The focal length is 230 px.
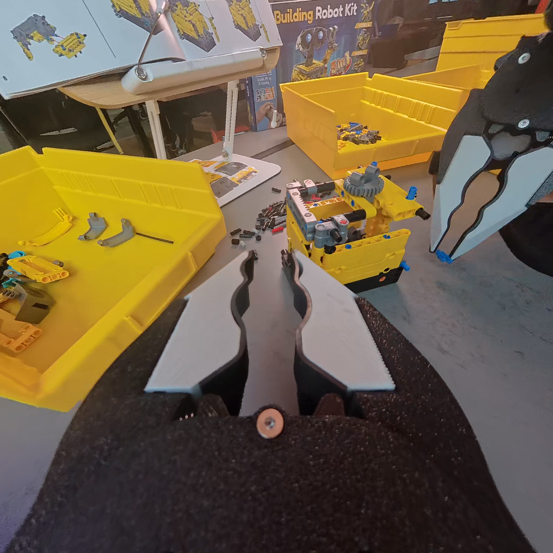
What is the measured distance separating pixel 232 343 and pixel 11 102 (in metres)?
2.49

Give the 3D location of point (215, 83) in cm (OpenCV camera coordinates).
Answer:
(-8.4, -26.4, 31.7)

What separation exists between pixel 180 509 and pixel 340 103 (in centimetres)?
71.2

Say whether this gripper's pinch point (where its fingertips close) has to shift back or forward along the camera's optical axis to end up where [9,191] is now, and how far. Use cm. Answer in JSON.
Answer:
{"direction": "forward", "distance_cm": 14.5}

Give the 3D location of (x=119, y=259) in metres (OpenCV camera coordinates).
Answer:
(-0.198, -0.021, 0.291)

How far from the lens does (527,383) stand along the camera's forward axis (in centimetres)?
16.7

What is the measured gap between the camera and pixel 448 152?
208 mm

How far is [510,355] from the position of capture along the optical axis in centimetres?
18.1

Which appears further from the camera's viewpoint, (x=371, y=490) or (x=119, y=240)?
(x=119, y=240)

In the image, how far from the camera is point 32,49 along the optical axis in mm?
197

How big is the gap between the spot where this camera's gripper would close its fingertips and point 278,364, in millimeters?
94

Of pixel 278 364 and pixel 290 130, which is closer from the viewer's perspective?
pixel 278 364

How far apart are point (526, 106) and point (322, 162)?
278mm

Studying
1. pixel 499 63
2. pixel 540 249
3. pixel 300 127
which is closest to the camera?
pixel 499 63

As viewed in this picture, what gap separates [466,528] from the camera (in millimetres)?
39

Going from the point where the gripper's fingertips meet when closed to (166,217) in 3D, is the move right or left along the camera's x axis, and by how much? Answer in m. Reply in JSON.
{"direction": "left", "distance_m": 0.135}

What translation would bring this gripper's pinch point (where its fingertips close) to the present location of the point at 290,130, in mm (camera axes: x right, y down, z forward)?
(33, -323, 385)

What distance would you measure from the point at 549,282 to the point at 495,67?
0.20 metres

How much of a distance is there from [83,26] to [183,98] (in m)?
2.14

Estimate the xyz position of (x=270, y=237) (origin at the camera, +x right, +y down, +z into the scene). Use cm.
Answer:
(-0.9, -5.1, 30.7)

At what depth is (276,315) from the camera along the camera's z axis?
223mm

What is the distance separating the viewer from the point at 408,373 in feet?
0.22

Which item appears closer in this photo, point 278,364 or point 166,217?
point 278,364

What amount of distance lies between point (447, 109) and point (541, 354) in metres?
0.39

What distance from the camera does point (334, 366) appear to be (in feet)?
0.23

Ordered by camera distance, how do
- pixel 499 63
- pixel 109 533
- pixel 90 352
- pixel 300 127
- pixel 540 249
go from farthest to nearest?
1. pixel 300 127
2. pixel 540 249
3. pixel 499 63
4. pixel 90 352
5. pixel 109 533

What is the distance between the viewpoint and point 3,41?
187 millimetres
